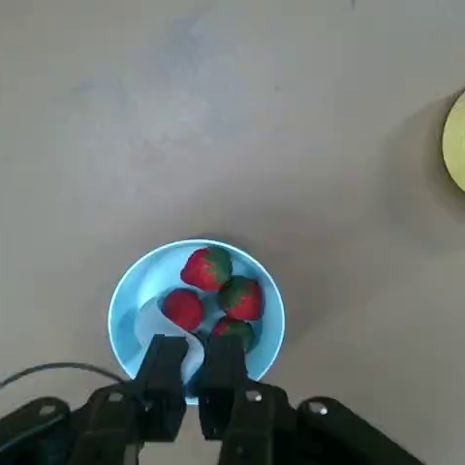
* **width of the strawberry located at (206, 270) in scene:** 3.2 centimetres
